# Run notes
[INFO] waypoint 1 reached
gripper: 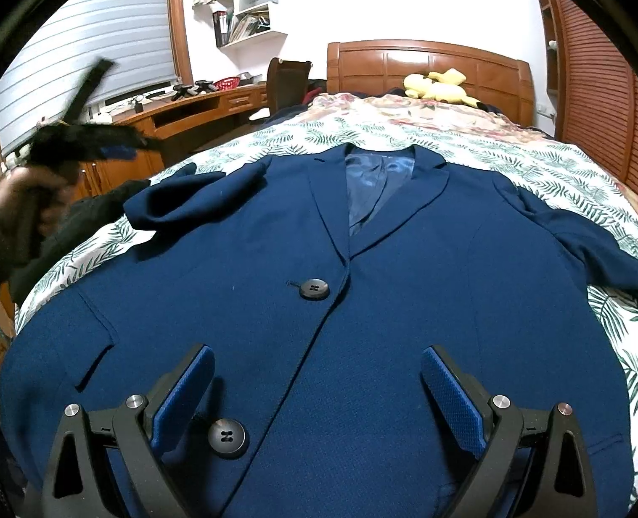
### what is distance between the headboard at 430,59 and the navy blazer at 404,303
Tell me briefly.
Around 72.9 inches, point to point.

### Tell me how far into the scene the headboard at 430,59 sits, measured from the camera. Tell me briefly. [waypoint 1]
Roughly 48.3 inches from the viewpoint.

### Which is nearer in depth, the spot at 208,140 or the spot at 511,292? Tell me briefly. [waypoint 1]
Should be the spot at 511,292.

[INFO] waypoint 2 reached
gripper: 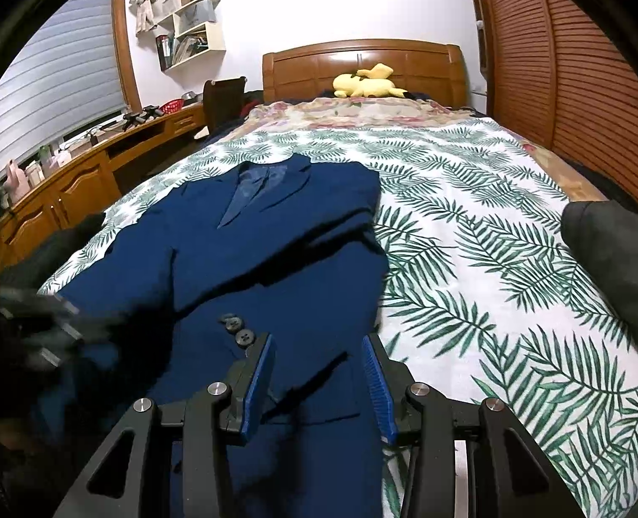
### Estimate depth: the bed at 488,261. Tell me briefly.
Close to 8.9 inches.

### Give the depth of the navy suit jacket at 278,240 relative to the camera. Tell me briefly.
Roughly 9.2 inches from the viewpoint.

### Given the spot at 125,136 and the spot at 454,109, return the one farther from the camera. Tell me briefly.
the spot at 454,109

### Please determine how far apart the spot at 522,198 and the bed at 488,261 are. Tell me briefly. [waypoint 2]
Just about 7.8 inches.

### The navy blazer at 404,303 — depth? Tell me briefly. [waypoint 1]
Maybe 5.8 inches.

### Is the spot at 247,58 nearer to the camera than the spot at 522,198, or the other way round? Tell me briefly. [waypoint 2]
The spot at 522,198 is closer.

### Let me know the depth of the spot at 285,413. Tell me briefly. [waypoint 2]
Its depth is about 4.9 inches.

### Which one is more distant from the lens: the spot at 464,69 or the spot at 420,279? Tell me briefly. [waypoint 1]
The spot at 464,69.

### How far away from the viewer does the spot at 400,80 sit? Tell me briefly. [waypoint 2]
It's about 56.8 inches away.

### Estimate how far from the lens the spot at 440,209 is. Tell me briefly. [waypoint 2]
Estimated at 12.5 inches.

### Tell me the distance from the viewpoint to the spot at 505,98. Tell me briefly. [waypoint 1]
It's roughly 44.2 inches from the lens.

